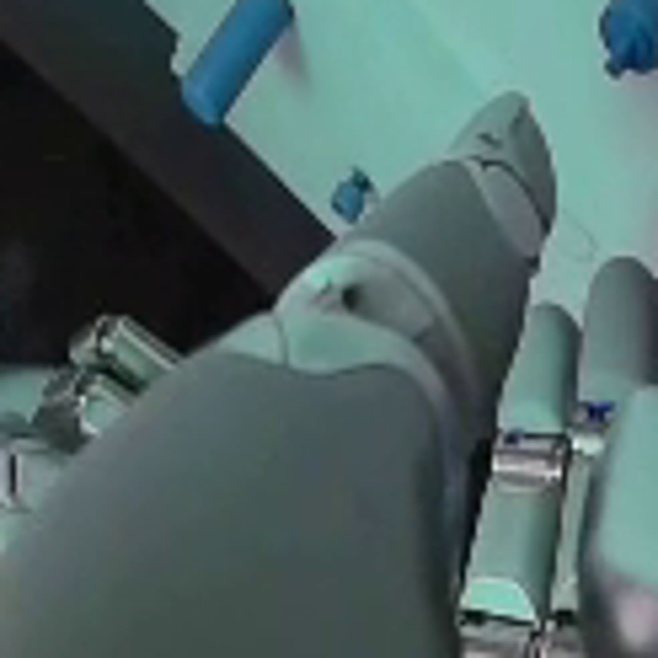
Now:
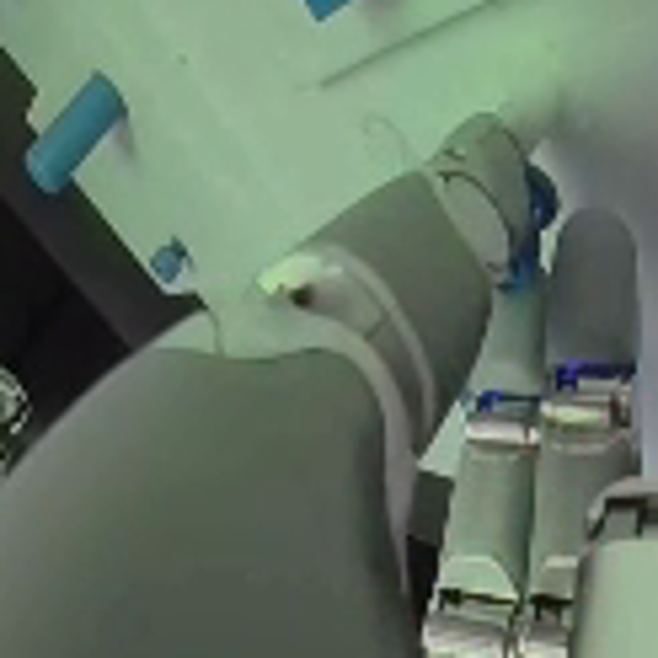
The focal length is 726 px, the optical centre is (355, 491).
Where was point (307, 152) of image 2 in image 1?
[547, 20]
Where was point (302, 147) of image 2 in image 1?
[539, 14]
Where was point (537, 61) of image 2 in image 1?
out of view
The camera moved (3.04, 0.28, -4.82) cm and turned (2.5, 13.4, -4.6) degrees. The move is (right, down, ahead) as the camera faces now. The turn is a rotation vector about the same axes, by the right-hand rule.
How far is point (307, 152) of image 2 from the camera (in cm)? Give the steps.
Match in image 1: (547, 20)
Lens distortion: too large to triangulate
Depth by eye ≈ 22.0 cm
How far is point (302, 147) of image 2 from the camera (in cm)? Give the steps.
Match in image 1: (539, 14)
Lens distortion: too large to triangulate
Depth by eye ≈ 22.0 cm
